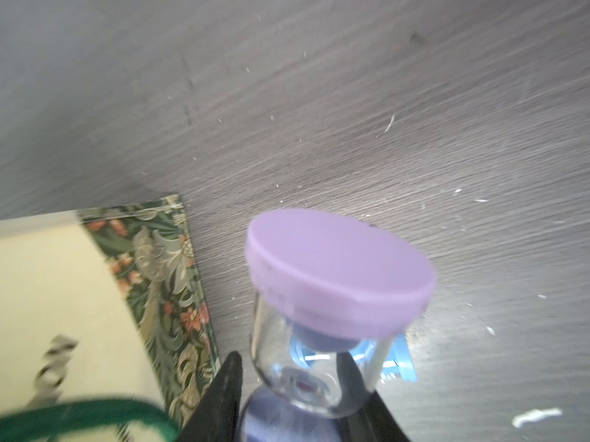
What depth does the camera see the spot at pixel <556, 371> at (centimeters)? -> 19.2 cm.
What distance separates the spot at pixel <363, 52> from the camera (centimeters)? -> 21.1 cm.
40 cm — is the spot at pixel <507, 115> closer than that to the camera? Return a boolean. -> True
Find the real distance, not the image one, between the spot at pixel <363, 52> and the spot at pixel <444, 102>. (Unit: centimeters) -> 7.7 cm.
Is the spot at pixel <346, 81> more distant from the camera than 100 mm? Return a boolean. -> True
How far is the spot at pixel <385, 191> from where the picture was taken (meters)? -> 0.216 m.
